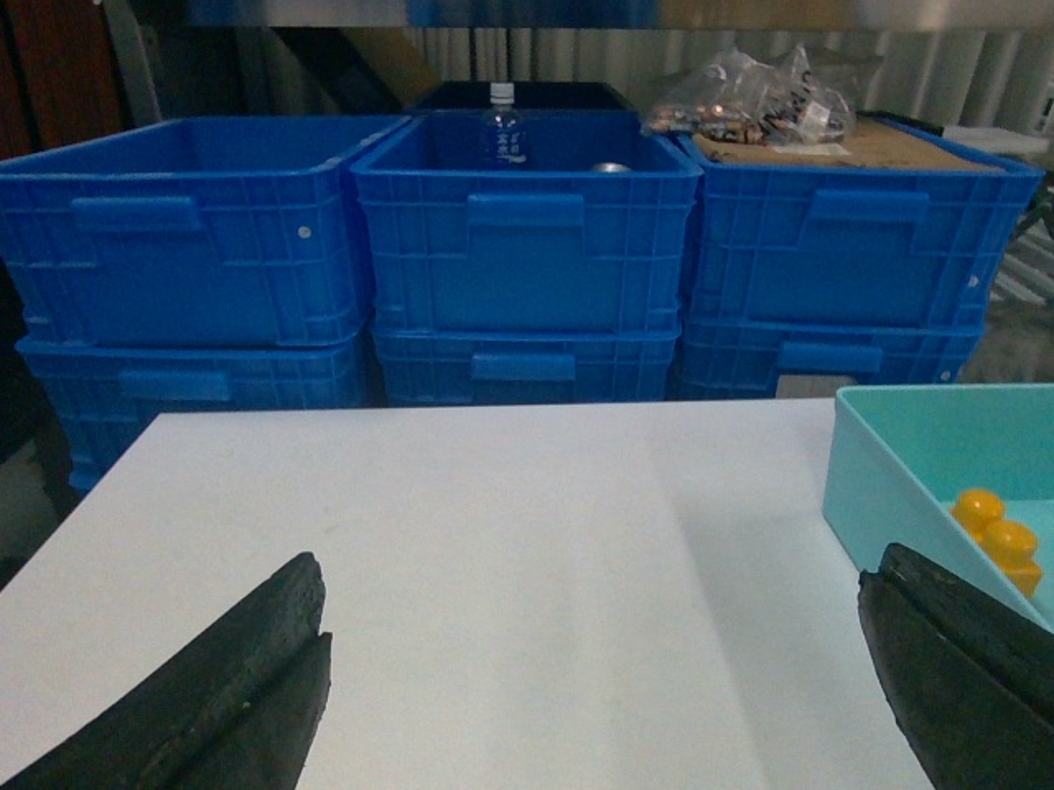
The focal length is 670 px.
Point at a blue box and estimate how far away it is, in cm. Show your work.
Pixel: (557, 247)
Opposite edges: (369, 223), (684, 223)
Apparent size = 684 - 369 = 315 px
True size ≈ 28.4 cm
Depth = focal length × true size / apparent size = 670 × 28.4 / 315 = 60.4 cm
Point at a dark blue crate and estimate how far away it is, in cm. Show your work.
Pixel: (430, 369)
Opposite edges: (382, 366), (665, 370)
Apparent size = √((665 - 382)² + (370 - 366)²) = 283 px
True size ≈ 28.7 cm
Depth = focal length × true size / apparent size = 670 × 28.7 / 283 = 67.9 cm
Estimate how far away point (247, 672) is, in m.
0.077
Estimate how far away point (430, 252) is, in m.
0.612
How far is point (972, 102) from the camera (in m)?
2.043
